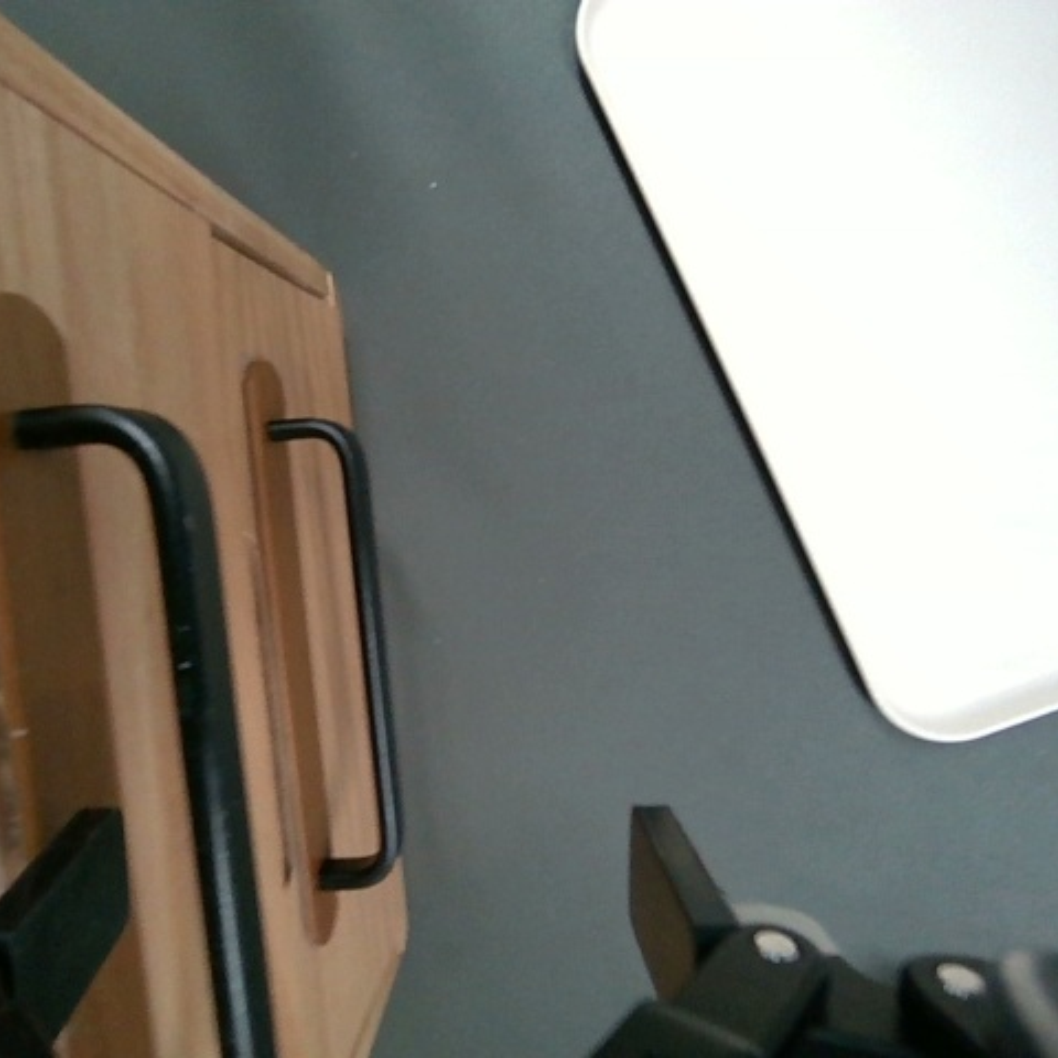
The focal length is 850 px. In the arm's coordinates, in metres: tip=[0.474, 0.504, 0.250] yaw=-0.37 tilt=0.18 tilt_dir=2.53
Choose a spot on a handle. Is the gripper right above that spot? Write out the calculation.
Handle: pixel (358, 871)
Where the gripper would land: (499, 591)
Gap right in the image ≈ -0.039 m
Gap up in the image ≈ -0.079 m
Image right, in the arm's axes = (cos(yaw), sin(yaw)) = (cos(-0.37), sin(-0.37)) = (0.932, -0.362)
Image up, in the arm's axes = (-sin(yaw), cos(yaw)) = (0.362, 0.932)
Move = gap right · image right + gap up · image up = -0.039 · (0.932, -0.362) + (-0.079) · (0.362, 0.932) = (-0.065, -0.060) m
Target = tip + move = (0.474, 0.504) + (-0.065, -0.060) = (0.409, 0.444) m
Distance to move = √((-0.065)² + (-0.060)²) = 0.088 m
Lined up (within 0.02 m)? 0.088 ≥ 0.02, so no
